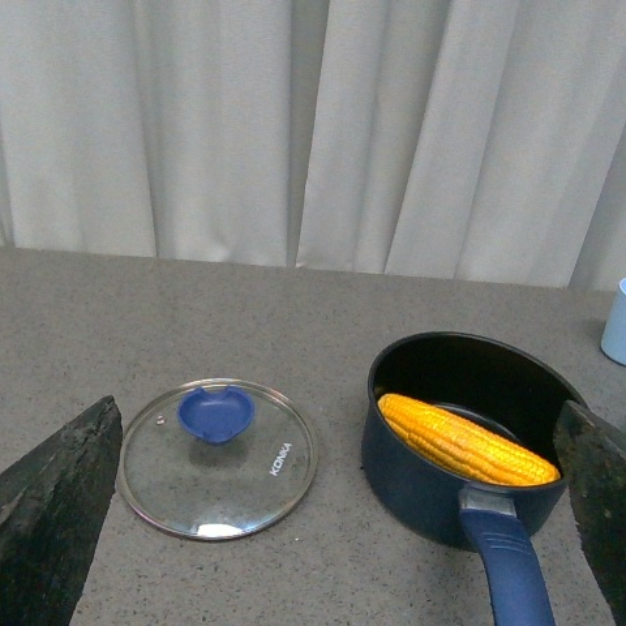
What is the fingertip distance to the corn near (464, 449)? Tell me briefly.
approx 30.6 cm

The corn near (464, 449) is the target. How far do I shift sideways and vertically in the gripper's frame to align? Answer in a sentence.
It's 11.9 cm to the right and 20.0 cm down.

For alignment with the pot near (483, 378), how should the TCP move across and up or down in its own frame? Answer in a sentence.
The in-plane displacement from the gripper axis to the pot near (483, 378) amounts to 16.8 cm to the right and 21.3 cm down.

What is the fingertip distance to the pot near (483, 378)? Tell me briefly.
approx 40.5 cm

